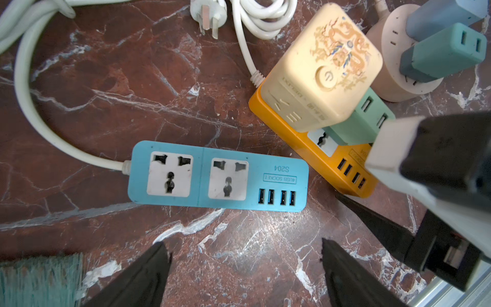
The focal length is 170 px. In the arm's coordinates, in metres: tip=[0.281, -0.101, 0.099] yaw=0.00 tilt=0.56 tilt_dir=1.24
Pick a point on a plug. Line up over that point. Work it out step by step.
Plug: pixel (208, 11)
Where the gripper would land: (227, 209)
Offset right in the image: about -0.021 m
Offset up in the image: about 0.178 m
Image right, in the arm's axes = (cos(yaw), sin(yaw)) = (cos(0.00), sin(0.00)) = (1.000, 0.000)
Image up, in the arm's axes = (-sin(yaw), cos(yaw)) = (0.000, 1.000)
Move = offset right * image right + offset up * image up = -0.021 * (1.000, 0.000) + 0.178 * (0.000, 1.000) = (-0.021, 0.178) m
Goal = tip + move = (0.281, -0.101) + (-0.021, 0.178) = (0.260, 0.077) m
Distance to move = sqrt((-0.021)^2 + 0.178^2) = 0.179 m
Lined up to begin with (within 0.02 m)? 0.179 >= 0.02, so no
